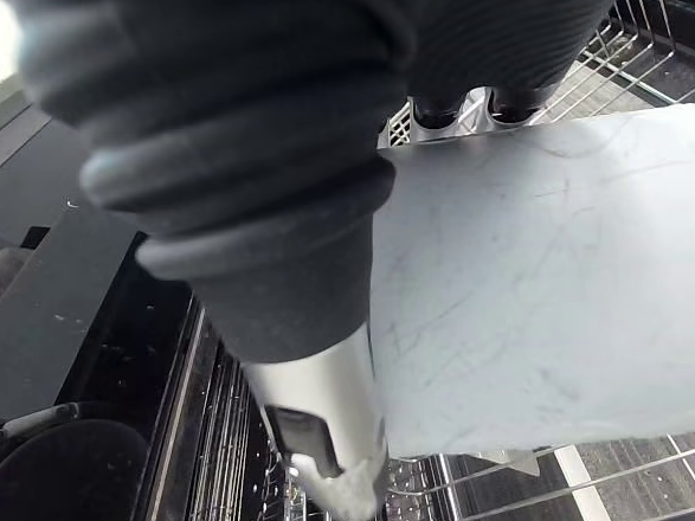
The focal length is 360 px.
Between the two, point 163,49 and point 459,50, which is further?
point 459,50

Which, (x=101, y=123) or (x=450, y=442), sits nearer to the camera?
(x=101, y=123)

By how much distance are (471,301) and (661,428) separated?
5.1cm

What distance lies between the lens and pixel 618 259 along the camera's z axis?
8.3cm

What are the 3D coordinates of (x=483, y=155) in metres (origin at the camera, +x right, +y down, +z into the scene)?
(0.035, -0.027, 0.097)

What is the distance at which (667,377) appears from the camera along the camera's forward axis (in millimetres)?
79

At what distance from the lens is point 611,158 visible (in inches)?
3.62

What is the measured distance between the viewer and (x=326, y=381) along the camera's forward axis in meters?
0.06

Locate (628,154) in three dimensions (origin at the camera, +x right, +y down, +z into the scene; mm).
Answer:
(69, -26, 92)

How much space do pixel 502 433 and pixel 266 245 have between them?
0.07 metres

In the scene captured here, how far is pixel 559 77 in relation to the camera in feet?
0.31

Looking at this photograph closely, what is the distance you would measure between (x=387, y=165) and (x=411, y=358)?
1.74 inches

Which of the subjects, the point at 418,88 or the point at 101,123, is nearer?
the point at 101,123

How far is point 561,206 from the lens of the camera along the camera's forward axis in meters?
0.09

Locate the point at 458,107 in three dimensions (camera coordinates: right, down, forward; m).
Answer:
(0.034, -0.048, 0.116)

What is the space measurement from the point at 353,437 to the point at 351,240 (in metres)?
0.04

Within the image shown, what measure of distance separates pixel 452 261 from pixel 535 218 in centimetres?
2.2

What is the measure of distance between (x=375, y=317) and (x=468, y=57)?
5.8 centimetres

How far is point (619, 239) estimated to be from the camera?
84 mm

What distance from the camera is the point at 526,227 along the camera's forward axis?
3.43 inches

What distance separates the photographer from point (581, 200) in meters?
0.09
